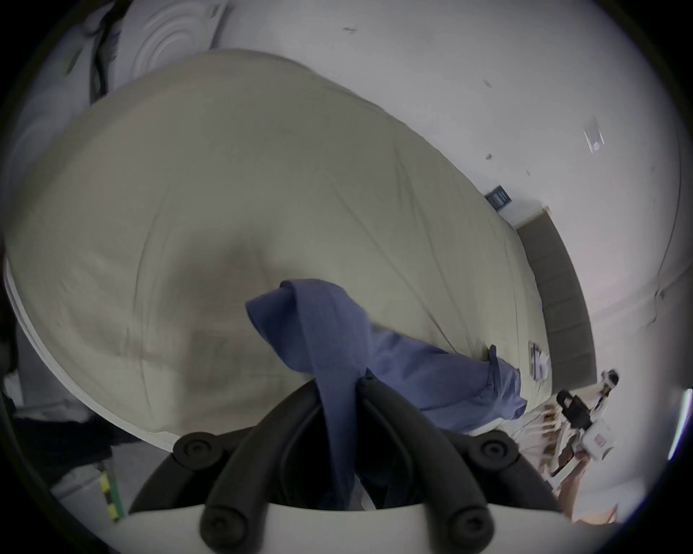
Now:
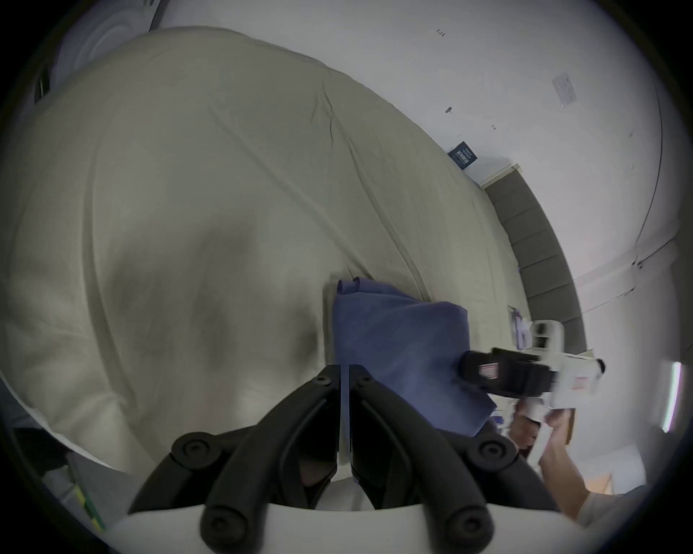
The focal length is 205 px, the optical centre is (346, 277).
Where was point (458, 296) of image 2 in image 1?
[481, 341]
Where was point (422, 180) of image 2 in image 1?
[461, 245]
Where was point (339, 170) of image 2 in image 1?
[407, 258]
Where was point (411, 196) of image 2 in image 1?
[452, 266]
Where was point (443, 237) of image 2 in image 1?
[474, 295]
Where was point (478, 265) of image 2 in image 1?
[501, 313]
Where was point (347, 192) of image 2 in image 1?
[412, 276]
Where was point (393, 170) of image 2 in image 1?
[441, 245]
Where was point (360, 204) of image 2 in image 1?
[420, 284]
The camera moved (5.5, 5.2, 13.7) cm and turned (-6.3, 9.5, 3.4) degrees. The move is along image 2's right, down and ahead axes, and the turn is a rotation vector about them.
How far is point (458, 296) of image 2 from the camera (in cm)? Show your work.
Same point in image 1: (481, 341)
Lens distortion: too large to triangulate
Estimated depth ~ 31.2 cm
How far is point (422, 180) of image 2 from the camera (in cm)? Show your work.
Same point in image 1: (461, 245)
Lens distortion: too large to triangulate
Estimated depth ~ 39.6 cm
